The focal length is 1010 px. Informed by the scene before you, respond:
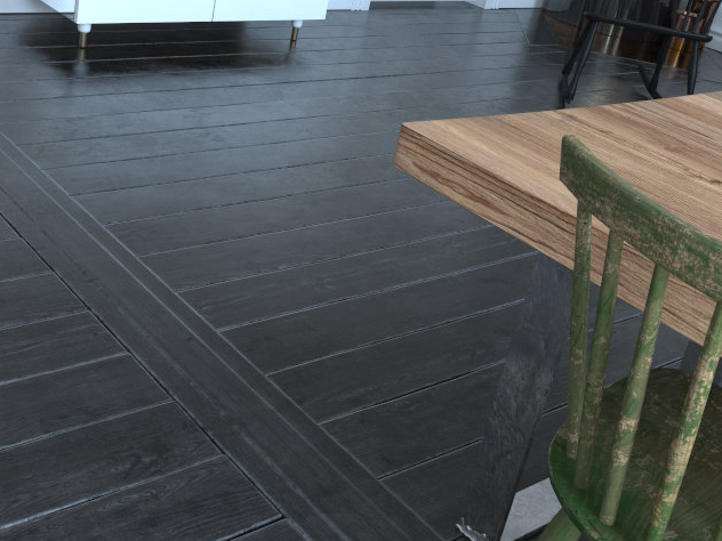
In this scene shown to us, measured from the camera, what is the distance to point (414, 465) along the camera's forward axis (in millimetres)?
1895

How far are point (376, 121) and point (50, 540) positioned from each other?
2340 mm

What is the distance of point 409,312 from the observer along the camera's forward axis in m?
2.40

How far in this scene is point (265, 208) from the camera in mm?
2750

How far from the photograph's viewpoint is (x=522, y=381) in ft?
5.26

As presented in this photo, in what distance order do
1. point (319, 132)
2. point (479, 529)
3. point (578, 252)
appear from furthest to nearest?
point (319, 132), point (479, 529), point (578, 252)

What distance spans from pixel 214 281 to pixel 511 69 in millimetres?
2732

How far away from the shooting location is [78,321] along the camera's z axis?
81.2 inches

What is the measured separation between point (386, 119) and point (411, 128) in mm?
2351

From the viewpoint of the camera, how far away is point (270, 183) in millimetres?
2909

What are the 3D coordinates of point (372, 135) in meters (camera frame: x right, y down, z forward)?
(0.04, -0.47, 3.46)

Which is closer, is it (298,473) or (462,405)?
(298,473)

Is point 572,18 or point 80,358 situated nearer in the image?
point 80,358

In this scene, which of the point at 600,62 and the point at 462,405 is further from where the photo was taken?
the point at 600,62

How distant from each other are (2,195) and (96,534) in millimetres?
1205

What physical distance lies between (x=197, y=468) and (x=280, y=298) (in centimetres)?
65

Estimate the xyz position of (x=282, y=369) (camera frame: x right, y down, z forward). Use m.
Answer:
(-0.16, 0.20, 2.08)

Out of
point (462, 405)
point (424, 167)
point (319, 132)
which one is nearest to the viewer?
point (424, 167)

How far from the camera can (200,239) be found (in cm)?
251

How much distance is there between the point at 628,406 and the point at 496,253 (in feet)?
5.76

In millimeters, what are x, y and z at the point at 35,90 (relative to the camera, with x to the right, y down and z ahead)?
(-1068, -589, 3200)

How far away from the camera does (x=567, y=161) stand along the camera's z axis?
1059 millimetres

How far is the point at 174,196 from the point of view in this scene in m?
2.69
